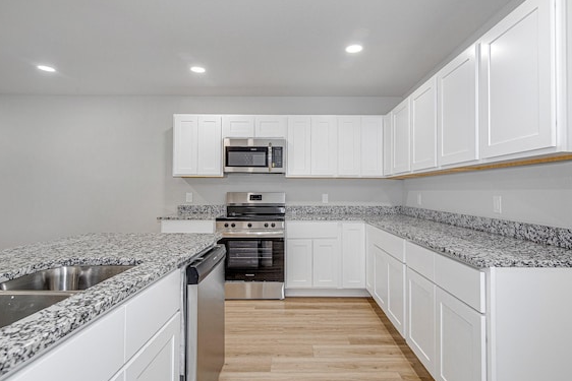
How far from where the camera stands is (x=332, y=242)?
12.3 feet

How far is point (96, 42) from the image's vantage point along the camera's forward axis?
282 centimetres

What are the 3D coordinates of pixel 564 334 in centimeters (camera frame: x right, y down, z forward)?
(116, 60, 135)

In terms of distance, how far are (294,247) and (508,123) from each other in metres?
2.60

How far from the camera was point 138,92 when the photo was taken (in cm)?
429

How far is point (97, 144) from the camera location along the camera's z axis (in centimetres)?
444

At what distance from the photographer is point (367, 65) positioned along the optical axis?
321 cm

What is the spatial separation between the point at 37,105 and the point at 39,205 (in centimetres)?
135

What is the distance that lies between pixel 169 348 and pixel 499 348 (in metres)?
1.39

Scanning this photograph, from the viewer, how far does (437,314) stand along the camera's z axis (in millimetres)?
1839

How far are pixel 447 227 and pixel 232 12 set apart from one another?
2355 mm

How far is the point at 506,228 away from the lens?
210 cm

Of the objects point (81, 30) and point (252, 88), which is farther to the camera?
point (252, 88)

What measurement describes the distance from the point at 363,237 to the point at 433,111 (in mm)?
1704

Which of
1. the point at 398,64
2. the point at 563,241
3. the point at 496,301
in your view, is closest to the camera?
the point at 496,301

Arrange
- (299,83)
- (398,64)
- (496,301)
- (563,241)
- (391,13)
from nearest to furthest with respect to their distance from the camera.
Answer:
1. (496,301)
2. (563,241)
3. (391,13)
4. (398,64)
5. (299,83)

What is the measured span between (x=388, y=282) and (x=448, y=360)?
1119 mm

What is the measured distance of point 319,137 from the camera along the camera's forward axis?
13.0ft

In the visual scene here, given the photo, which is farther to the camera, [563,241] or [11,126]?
[11,126]

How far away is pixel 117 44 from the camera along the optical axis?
9.34 feet

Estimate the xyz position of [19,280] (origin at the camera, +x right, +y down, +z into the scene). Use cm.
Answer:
(-97, 33, 123)

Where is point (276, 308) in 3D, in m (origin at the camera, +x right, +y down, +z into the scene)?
(-0.10, 1.23, 3.44)
